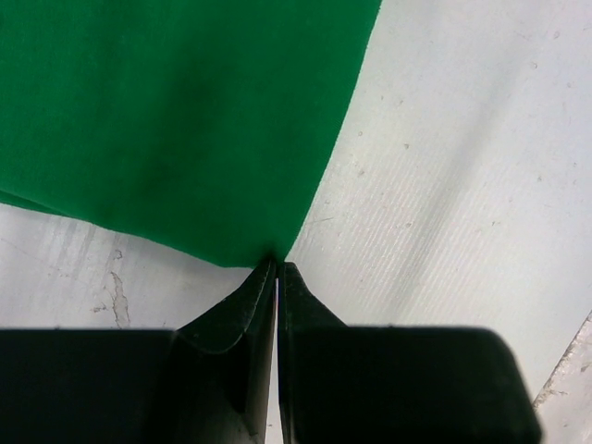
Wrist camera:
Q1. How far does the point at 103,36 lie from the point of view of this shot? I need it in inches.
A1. 4.8

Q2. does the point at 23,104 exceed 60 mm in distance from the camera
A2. yes

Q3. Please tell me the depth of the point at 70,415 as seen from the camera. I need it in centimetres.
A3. 2.9

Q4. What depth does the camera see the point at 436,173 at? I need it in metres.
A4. 0.177

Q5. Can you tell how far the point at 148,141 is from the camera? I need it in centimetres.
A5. 13.7

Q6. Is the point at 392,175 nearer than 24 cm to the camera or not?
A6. yes

